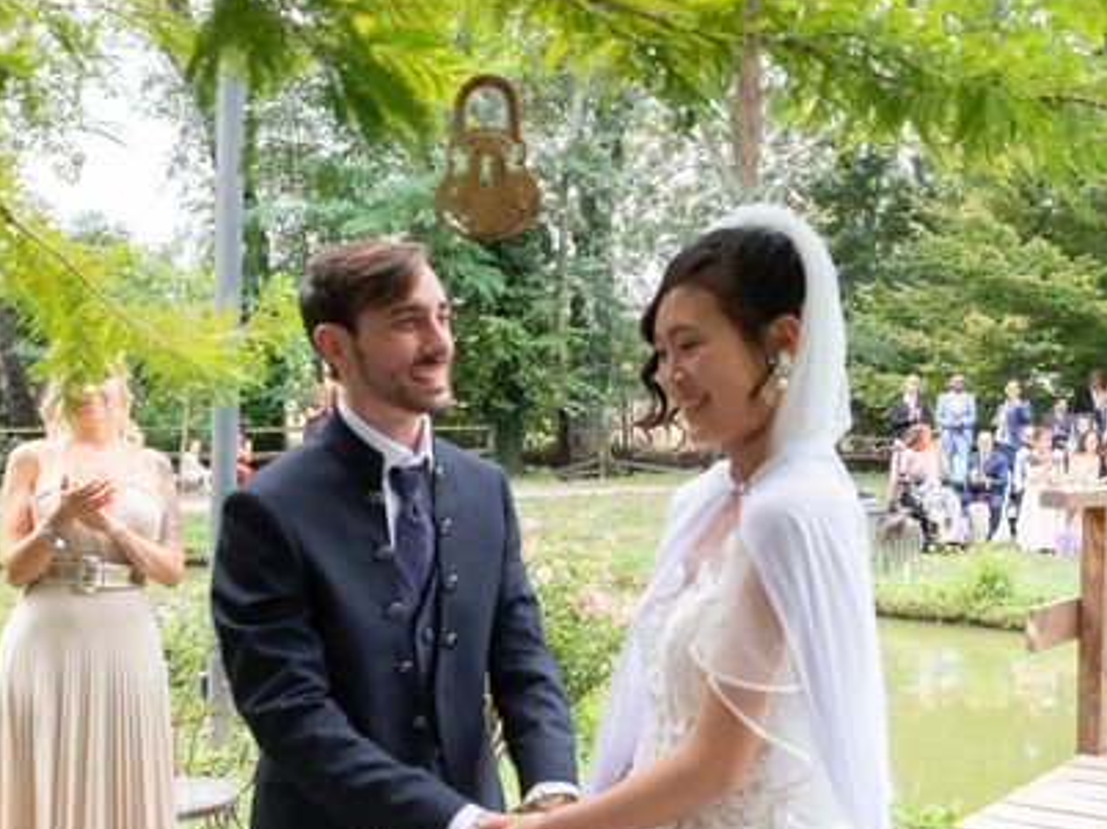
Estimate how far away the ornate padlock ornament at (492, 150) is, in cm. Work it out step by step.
Edge pixels: (487, 74), (487, 241)
Real size ≈ 30.4 cm
Apparent size = 241 - 74 = 167 px
Focal length ≈ 1480 px
Distance = focal length × real size / apparent size = 1480 × 30.4 / 167 = 269.4 cm
